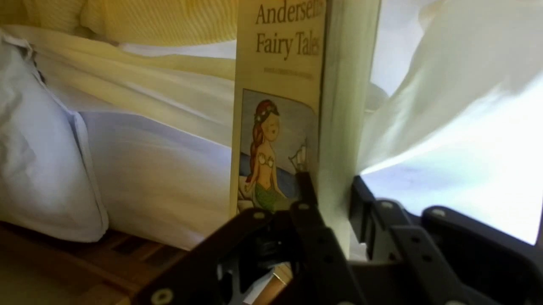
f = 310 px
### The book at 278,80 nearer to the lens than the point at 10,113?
Yes.

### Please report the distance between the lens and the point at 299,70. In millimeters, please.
Around 160 millimeters.

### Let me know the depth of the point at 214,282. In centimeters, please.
Maybe 8.9 centimeters.

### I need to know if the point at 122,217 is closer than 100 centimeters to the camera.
Yes.

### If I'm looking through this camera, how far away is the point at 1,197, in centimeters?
Its depth is about 58.0 centimeters.

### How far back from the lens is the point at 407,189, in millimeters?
That's 313 millimeters.

